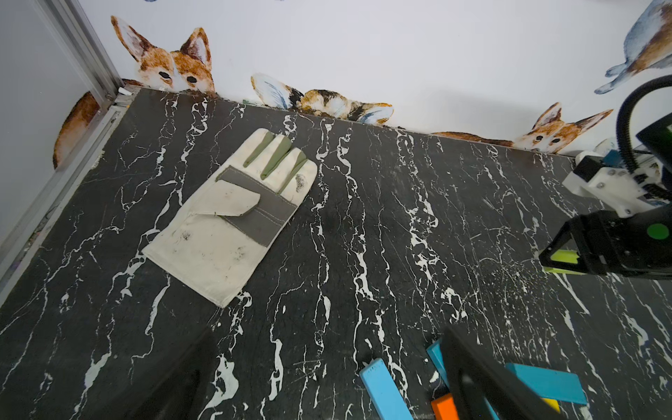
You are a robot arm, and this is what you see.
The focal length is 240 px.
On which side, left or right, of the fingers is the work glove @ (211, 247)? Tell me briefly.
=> Left!
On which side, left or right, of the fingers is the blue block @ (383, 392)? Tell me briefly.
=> Right!
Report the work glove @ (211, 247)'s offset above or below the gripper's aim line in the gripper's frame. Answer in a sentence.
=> It's 94 millimeters down in the gripper's frame.
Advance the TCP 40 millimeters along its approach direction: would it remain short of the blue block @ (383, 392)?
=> yep
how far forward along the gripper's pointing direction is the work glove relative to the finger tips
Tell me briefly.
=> Estimated 184 millimeters.
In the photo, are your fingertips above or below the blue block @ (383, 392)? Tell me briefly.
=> In the photo, the fingertips are above the blue block @ (383, 392).
